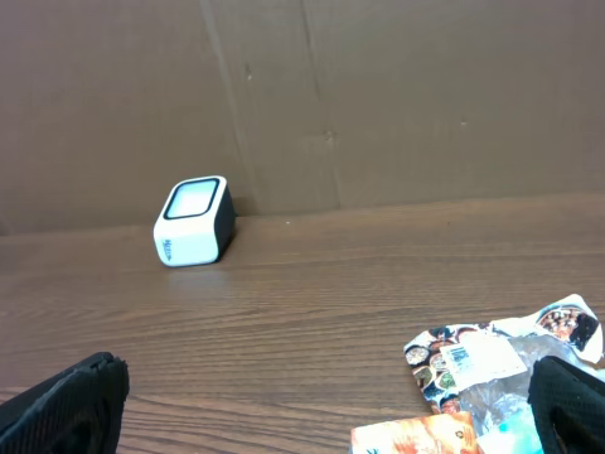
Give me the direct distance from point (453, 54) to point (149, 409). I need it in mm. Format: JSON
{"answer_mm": 528}

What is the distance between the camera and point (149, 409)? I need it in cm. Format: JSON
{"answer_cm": 35.7}

